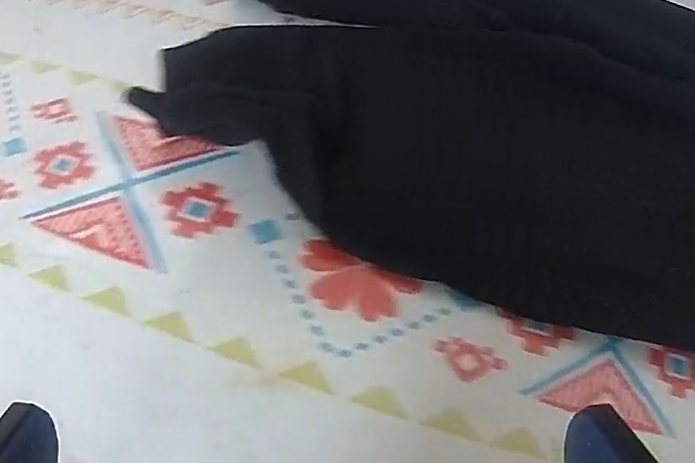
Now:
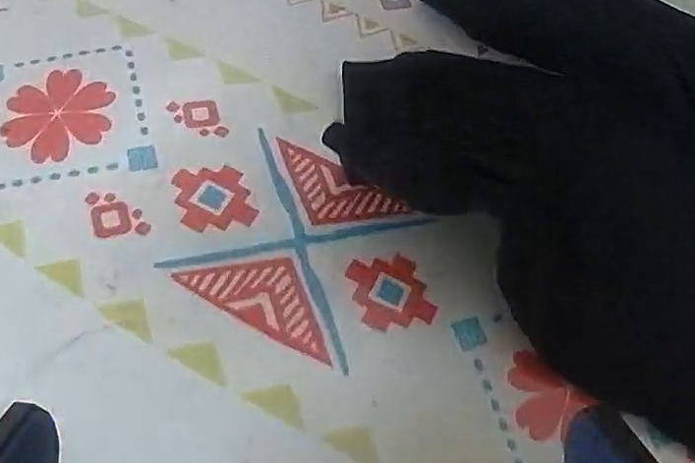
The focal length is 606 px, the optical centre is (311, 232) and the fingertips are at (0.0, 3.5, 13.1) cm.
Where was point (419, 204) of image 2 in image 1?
[220, 143]
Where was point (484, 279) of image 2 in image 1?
[278, 190]
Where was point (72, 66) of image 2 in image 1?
out of view
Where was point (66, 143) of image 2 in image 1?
out of view
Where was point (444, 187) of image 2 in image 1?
[240, 126]
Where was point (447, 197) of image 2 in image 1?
[242, 133]
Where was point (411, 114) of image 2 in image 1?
[213, 77]
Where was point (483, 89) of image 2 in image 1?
[275, 47]
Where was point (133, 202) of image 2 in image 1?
[7, 178]
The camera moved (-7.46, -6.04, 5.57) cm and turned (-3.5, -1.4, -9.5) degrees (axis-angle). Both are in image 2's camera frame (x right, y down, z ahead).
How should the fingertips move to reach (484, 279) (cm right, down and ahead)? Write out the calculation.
Match in image 1: (278, 190)
Lens distortion: small
With the camera's turn undone = (278, 190) rotated by (3.5, 1.4, 9.5) degrees = (303, 149)
Parallax in x = 303 − 484 = -181 px
Pixels from centre = 303 − 311 = -8 px
Depth = (focal length × move right − pixels from centre × move ahead) ÷ parallax = (606 × (-7.46) − (-8) × 5.57) ÷ (-181) = (-4520.76 − (-44.56)) ÷ (-181) = -4476.2 ÷ (-181) = 24.7 cm
Right of the camera ≈ 7.3 cm
Down from the camera ≈ 2.0 cm
From the fingertips = (right, down, depth) − fingertips = (7.3, 2.0, 24.7) − (0.0, 3.5, 13.1) = (7.3, -1.5, 11.6) cm
Between the fingers? no
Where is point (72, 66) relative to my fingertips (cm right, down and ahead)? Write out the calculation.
Match in image 1: out of view, so can't triangulate
Depth ≈ 27.0 cm
Right of the camera ≈ -11.6 cm
Down from the camera ≈ -8.0 cm
From the fingertips = (right, down, depth) − fingertips = (-11.6, -8.0, 27.0) − (0.0, 3.5, 13.1) = (-11.6, -11.5, 13.9) cm
Between the fingers? no
